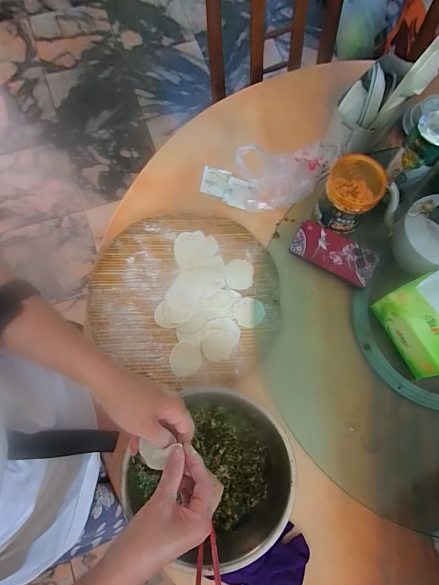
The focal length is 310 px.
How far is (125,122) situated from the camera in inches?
67.29

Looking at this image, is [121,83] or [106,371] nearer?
[106,371]

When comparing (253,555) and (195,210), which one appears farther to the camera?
(195,210)

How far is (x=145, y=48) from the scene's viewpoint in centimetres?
188.9

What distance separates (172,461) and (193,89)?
1.866 metres

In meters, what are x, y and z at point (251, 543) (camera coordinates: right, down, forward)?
(0.046, 0.357, 0.375)

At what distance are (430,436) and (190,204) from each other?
643mm

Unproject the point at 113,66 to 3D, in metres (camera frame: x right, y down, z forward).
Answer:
(-0.534, -1.112, 1.839)

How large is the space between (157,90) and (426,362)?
5.985 feet

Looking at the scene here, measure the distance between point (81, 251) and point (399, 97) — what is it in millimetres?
1271

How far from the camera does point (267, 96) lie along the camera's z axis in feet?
2.575

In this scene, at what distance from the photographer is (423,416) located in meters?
0.506

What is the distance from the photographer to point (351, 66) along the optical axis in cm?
80.6

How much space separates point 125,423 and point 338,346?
415 mm

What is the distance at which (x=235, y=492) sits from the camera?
446 mm

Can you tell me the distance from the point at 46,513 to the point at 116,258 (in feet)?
1.424

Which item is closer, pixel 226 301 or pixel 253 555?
pixel 253 555

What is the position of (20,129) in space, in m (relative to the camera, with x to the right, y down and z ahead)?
(-0.982, -0.770, 1.752)

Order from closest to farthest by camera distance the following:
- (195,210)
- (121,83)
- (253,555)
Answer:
1. (253,555)
2. (195,210)
3. (121,83)

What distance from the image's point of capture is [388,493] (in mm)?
458

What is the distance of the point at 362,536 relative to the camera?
428mm

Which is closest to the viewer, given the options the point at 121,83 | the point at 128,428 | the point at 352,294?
the point at 128,428

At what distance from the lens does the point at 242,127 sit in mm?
771
